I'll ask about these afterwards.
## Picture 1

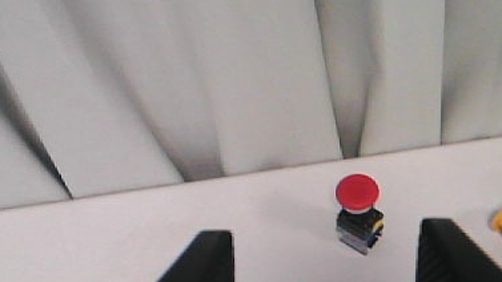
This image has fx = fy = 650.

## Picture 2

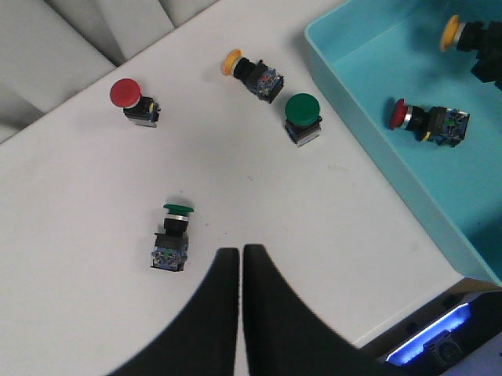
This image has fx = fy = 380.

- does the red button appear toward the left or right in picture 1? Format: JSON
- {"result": "right"}
